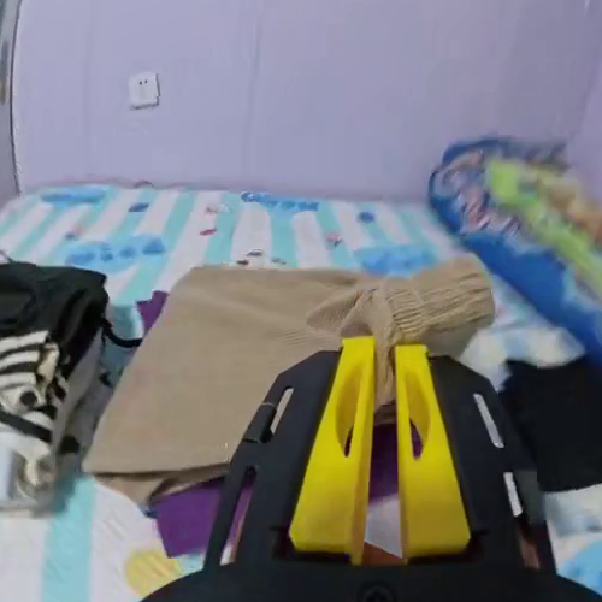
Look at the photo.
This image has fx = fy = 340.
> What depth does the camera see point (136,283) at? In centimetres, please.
Roughly 72.9 centimetres
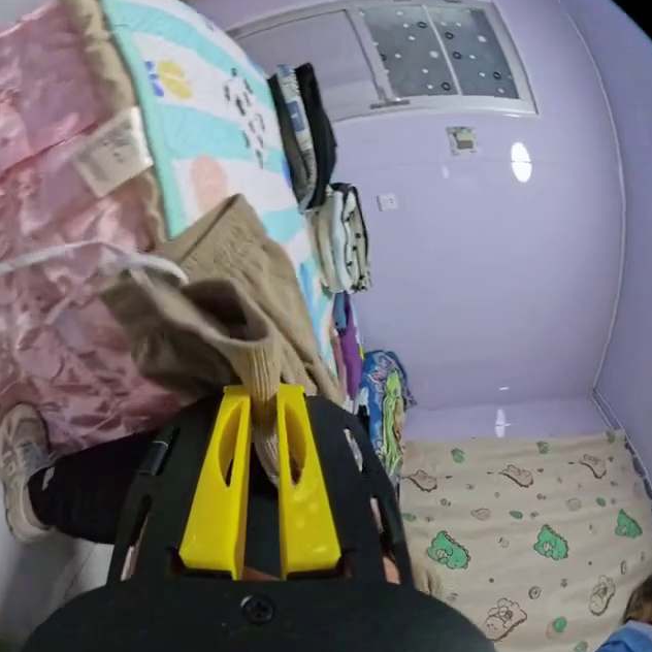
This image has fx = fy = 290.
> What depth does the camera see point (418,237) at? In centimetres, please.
Roughly 202.8 centimetres
